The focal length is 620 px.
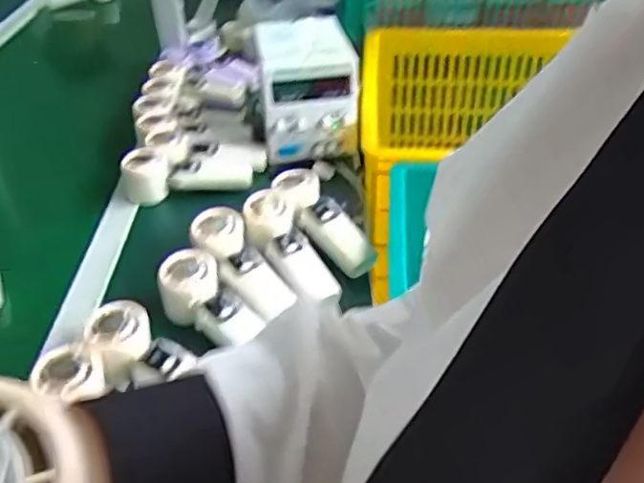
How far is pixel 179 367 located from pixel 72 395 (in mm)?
90

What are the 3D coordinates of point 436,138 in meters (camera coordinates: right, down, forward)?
(0.234, -0.211, 1.259)

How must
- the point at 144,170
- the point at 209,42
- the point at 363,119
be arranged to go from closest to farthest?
the point at 144,170
the point at 363,119
the point at 209,42

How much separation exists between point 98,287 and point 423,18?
2.466 feet

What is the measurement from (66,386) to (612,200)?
0.48 m

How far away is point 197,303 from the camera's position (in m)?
0.62

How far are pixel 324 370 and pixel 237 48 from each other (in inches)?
39.83

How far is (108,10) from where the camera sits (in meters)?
1.62

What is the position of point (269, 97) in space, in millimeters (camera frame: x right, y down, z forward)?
(-70, -193, 821)

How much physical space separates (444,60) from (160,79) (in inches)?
21.01

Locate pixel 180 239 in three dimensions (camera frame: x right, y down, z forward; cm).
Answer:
(-19.4, -0.3, 84.8)

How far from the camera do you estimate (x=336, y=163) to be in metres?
0.90

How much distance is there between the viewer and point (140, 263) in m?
0.82

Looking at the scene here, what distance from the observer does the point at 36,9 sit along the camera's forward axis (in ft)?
4.82

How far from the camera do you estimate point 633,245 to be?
0.15 metres

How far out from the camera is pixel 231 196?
86.4 centimetres

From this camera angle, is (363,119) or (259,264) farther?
(363,119)

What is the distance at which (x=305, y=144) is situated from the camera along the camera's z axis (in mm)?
875

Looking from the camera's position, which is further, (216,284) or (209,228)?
(209,228)

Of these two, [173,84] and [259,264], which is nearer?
[259,264]

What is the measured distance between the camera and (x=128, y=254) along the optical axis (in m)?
0.81

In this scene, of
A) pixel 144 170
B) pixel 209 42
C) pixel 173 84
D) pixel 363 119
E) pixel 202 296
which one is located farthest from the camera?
pixel 209 42
